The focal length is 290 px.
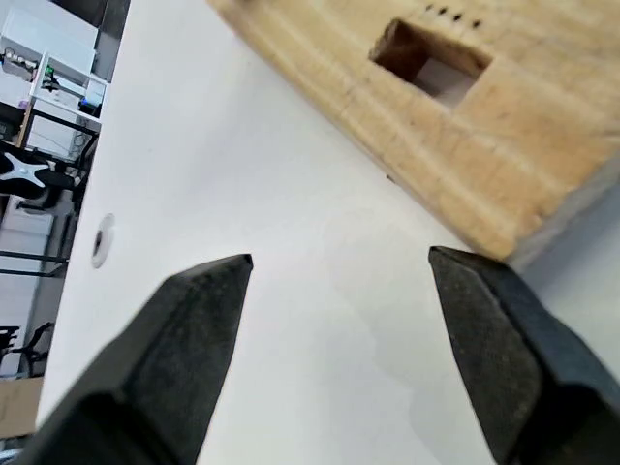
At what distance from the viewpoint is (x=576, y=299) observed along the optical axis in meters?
0.075

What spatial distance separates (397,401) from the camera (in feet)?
0.320

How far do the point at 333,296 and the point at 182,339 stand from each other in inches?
2.68

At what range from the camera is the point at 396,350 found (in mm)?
101

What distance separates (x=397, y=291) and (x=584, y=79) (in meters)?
0.075

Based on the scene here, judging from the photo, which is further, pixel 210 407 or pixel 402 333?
pixel 402 333

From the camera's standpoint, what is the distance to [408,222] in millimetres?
106

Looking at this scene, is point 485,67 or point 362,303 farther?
point 362,303

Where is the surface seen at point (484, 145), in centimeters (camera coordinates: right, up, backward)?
(4.1, 2.6, -7.6)

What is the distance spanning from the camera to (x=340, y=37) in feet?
0.355

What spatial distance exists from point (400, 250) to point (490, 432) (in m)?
0.059

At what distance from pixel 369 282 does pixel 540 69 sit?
0.079 meters

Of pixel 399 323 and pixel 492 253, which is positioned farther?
pixel 399 323

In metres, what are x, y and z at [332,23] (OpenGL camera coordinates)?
(0.002, 0.085, -0.112)

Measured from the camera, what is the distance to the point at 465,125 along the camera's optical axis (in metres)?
0.080

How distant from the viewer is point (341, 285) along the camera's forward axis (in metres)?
0.119

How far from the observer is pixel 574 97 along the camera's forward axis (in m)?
0.067

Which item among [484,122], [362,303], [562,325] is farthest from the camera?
[362,303]

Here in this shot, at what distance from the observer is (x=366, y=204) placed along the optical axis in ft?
0.386

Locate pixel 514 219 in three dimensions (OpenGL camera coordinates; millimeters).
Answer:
(45, 7, -71)

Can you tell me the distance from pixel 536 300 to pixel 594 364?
1.4 cm

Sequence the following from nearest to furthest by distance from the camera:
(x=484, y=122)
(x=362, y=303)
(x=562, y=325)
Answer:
(x=562, y=325) < (x=484, y=122) < (x=362, y=303)

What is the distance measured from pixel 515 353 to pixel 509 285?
0.047 feet
